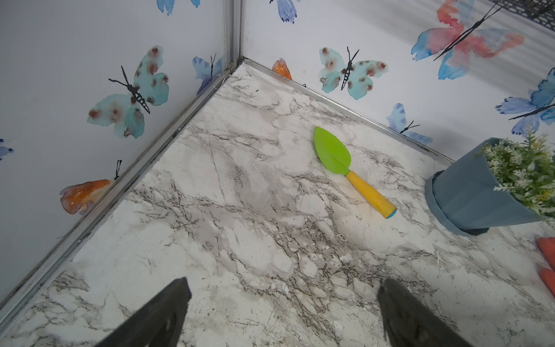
**For alignment with the yellow handle, what lateral step should the arm take in mm? Answer in JSON. Count right as positive.**
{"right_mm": 176}

**How far must the end effector move forward until its tips are level with the yellow handle in mm? Answer in JSON.**
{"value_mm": 223}

